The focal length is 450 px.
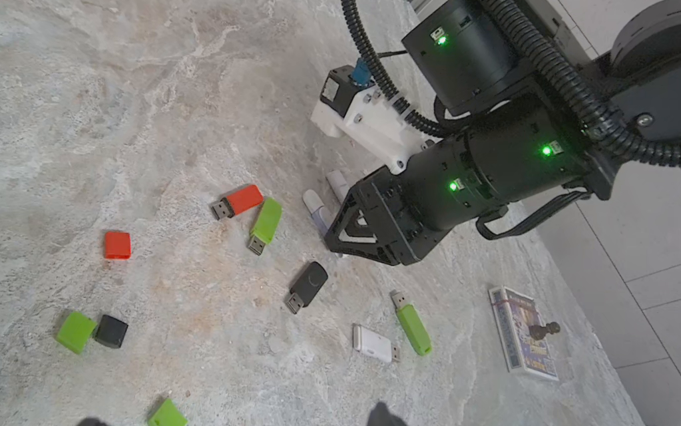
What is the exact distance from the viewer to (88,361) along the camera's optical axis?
0.241 meters

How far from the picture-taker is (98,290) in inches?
10.23

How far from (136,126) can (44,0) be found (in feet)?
0.407

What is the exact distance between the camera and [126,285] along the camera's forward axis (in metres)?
0.273

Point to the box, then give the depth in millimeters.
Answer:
(519, 308), 562 millimeters

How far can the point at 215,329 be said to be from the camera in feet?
1.006

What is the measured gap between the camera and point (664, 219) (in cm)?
69.8

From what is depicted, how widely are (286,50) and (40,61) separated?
277 millimetres

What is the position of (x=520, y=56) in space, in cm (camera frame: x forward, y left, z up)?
(28.4, -10.1, 8.7)

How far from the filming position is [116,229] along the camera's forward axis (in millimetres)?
283

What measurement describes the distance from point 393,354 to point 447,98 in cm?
21.3

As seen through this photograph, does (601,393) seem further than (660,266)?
No

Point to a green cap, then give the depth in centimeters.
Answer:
(166,421), 25.4 centimeters

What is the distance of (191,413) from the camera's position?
0.896 feet

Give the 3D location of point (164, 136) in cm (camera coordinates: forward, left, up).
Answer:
(34.0, 14.4, 5.7)

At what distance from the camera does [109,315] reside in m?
0.259

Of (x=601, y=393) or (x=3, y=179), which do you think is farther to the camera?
(x=601, y=393)

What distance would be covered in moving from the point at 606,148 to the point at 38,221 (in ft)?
1.093

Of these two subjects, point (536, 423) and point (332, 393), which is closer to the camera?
point (332, 393)
